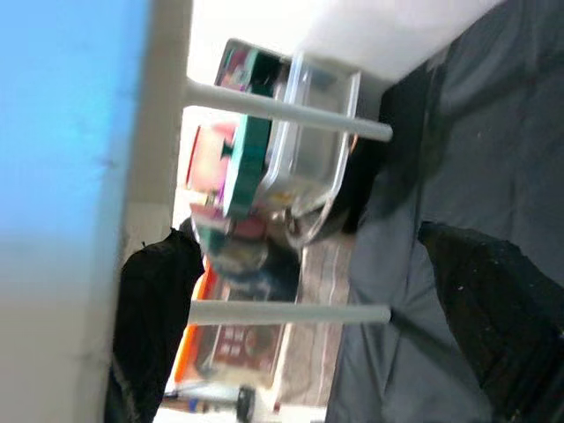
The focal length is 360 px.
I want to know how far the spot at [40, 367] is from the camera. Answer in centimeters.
6.7 cm
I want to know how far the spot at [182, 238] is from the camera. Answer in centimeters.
9.9 cm
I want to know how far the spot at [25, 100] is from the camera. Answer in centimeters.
7.3 cm
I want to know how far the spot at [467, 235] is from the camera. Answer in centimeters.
8.7 cm
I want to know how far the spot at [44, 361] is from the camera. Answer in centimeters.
6.7 cm
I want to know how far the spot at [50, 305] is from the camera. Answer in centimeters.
7.0 cm
